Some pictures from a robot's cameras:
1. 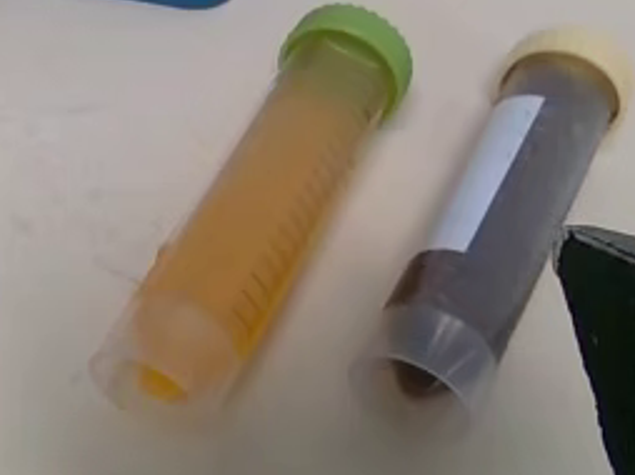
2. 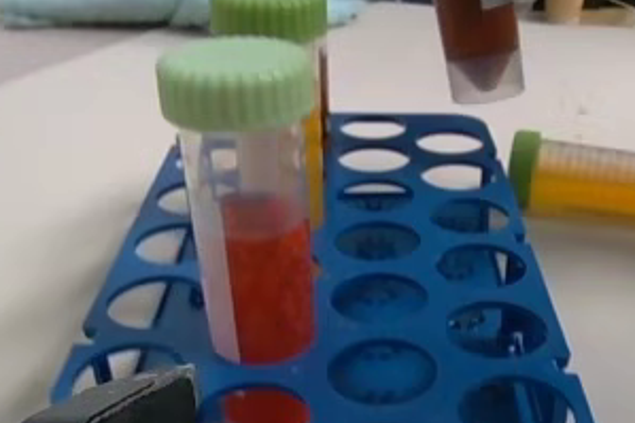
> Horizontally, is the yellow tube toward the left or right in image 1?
left
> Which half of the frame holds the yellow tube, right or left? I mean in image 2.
right
